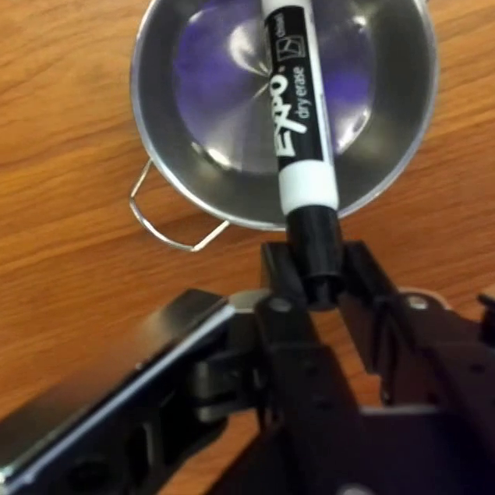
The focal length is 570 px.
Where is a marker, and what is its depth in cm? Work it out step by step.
Position in the image: (304, 149)
Edges: (274, 145), (330, 138)
Span in pixels = sqrt((330 - 274)**2 + (145 - 138)**2) = 56 px
Real span ~ 1.7 cm
Distance from the camera = focal length * real span / span in pixels = 570 * 1.7 / 56 = 17.3 cm
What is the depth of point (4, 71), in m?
0.256
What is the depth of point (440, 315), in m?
0.123
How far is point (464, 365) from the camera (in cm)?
9.7
